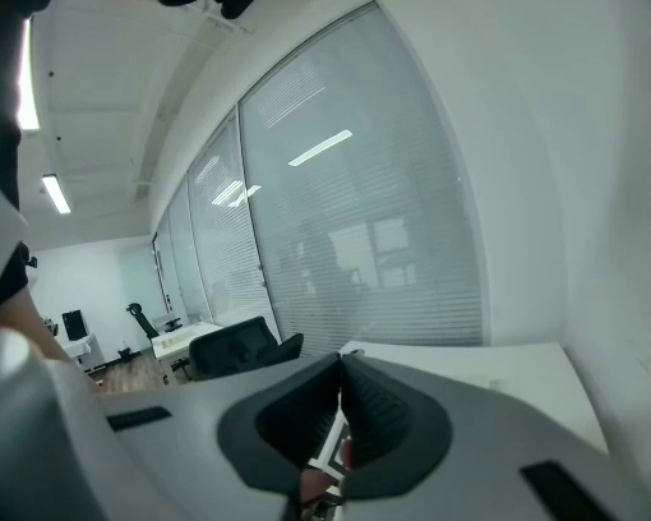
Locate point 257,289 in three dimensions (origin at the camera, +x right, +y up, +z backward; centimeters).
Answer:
(-43.2, -18.1, -118.7)

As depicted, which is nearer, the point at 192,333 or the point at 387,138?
the point at 387,138

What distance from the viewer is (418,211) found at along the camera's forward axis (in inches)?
23.30

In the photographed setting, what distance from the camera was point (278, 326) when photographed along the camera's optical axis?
1.129m

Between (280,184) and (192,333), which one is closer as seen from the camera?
(280,184)

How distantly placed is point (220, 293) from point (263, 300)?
2.046 feet

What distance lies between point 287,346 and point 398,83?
1.066m

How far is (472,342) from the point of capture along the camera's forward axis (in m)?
0.534

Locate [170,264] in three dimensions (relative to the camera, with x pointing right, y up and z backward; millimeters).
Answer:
(-2318, -73, -2492)

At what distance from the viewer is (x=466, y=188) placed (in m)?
0.485

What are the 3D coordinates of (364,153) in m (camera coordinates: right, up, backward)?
(0.143, 0.406, -0.664)

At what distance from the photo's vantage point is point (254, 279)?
1.182 m

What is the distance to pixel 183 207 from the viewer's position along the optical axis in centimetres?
183.0

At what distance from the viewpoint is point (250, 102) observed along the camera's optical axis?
39.43 inches

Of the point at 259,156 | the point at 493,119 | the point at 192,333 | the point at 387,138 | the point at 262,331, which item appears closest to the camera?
the point at 493,119

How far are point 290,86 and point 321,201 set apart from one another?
686 mm

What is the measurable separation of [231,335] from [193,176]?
5.671 feet

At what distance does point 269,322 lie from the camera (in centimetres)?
116.7

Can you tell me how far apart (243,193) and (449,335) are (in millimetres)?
1296

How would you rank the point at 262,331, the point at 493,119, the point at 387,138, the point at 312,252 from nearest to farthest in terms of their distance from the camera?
the point at 493,119, the point at 387,138, the point at 262,331, the point at 312,252

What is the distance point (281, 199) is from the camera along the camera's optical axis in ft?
3.106

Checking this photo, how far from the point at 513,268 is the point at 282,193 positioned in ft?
3.276

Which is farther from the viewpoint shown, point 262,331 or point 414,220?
point 262,331
